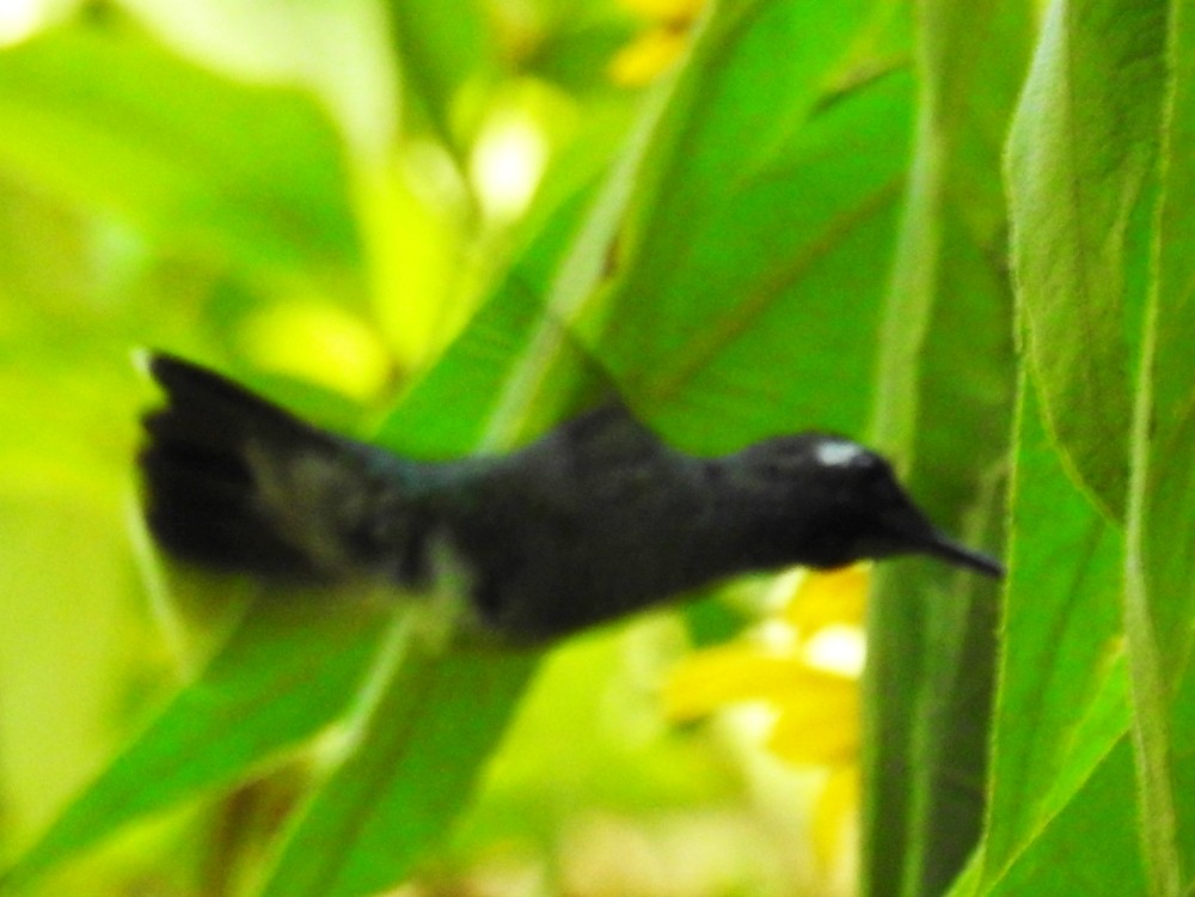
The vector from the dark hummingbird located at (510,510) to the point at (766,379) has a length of 1.8 inches.
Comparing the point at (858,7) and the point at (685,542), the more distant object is the point at (858,7).
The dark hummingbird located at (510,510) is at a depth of 9.6 inches.
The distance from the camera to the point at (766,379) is 10.9 inches.
